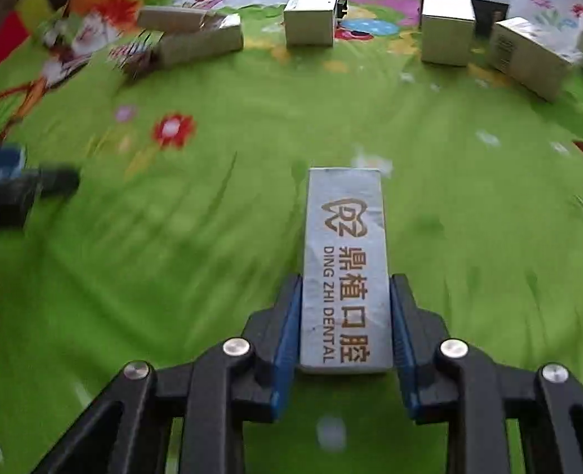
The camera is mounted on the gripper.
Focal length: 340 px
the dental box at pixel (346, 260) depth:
0.11 metres.
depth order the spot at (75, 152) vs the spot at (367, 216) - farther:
The spot at (75, 152).
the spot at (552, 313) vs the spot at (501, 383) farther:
The spot at (552, 313).
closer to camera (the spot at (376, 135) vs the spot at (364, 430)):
The spot at (364, 430).
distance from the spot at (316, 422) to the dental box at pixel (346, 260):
0.06 metres.
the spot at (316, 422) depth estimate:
0.10 metres.
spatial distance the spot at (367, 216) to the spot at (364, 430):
0.08 metres.
